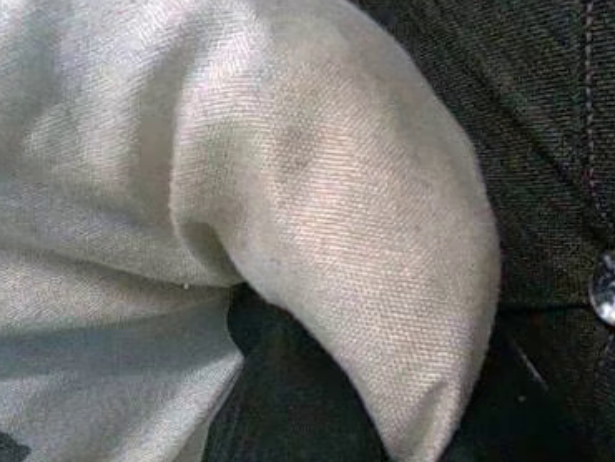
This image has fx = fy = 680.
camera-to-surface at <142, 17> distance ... 3 inches
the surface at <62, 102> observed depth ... 3 inches
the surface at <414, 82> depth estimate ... 3 inches
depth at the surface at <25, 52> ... 3 inches
